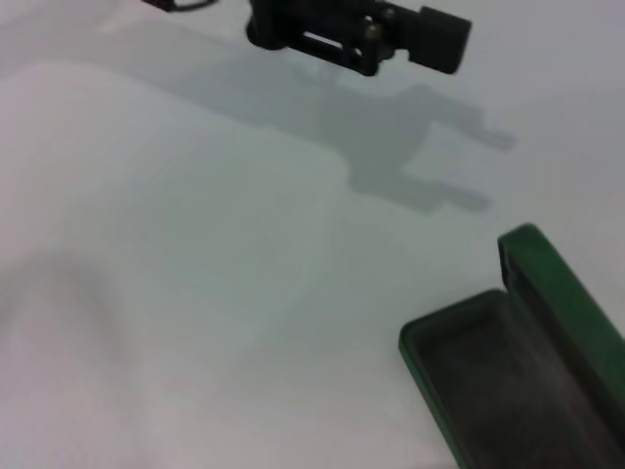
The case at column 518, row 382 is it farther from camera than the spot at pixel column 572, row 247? Nope
